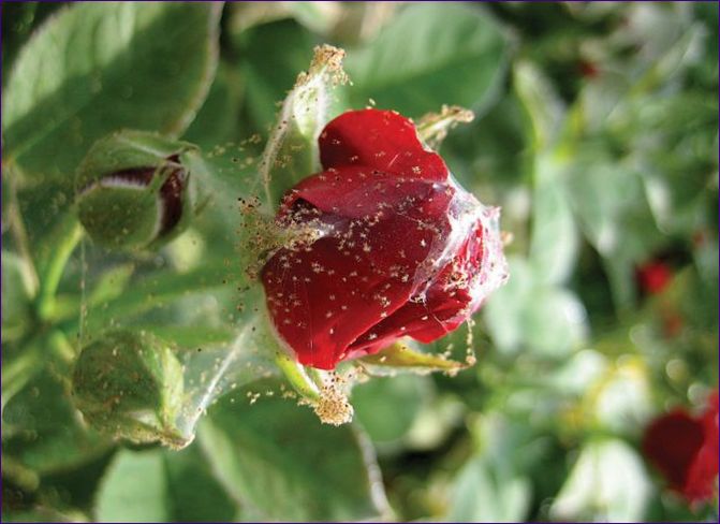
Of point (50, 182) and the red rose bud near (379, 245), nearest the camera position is the red rose bud near (379, 245).
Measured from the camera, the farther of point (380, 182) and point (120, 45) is point (120, 45).
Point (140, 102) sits 0.18 m from the camera.
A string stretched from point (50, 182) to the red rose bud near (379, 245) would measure 0.06 m.
